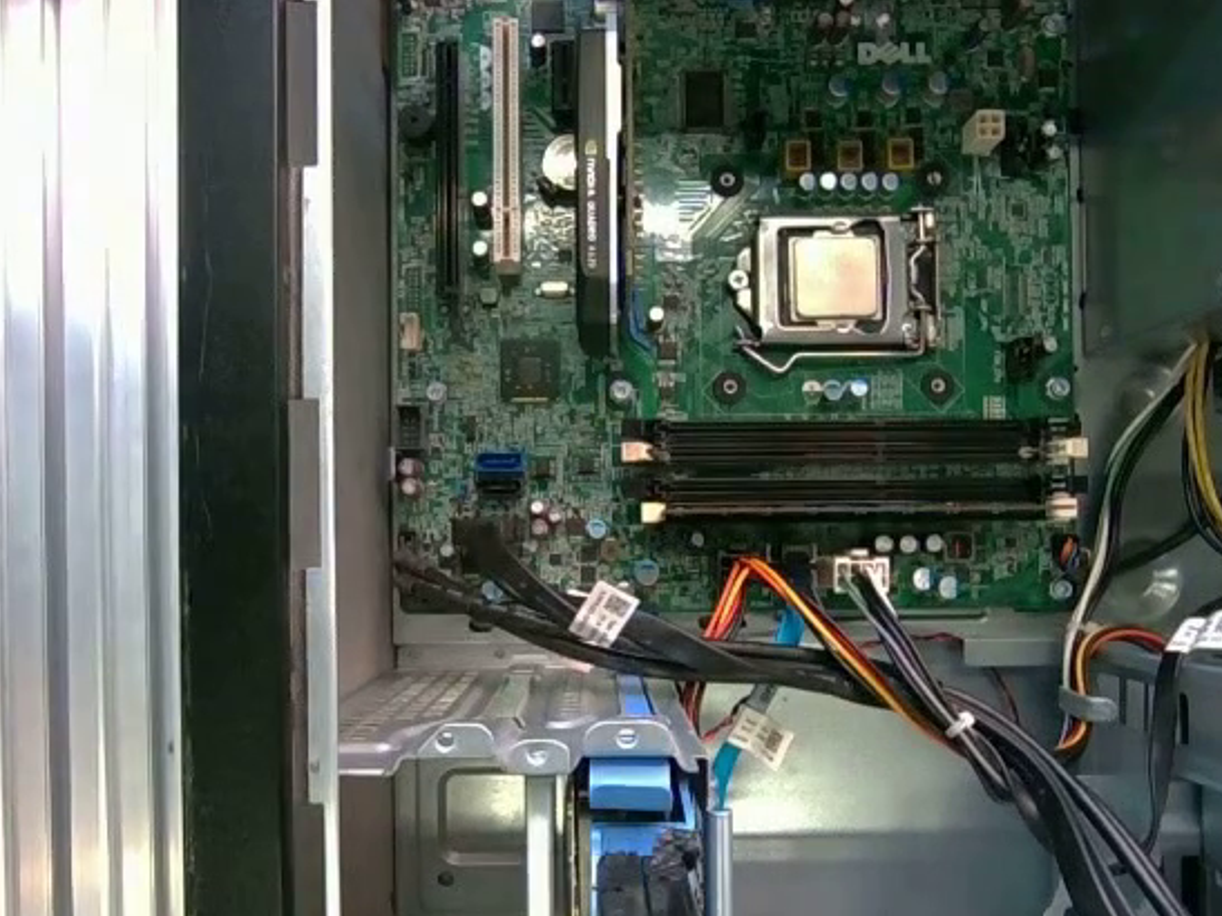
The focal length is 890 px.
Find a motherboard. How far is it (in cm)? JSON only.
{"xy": [736, 298], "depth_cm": 31.8}
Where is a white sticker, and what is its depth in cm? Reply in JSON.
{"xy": [606, 611], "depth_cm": 24.6}
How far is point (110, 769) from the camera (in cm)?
33.3
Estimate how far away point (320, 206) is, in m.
0.17
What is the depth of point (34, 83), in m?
0.34
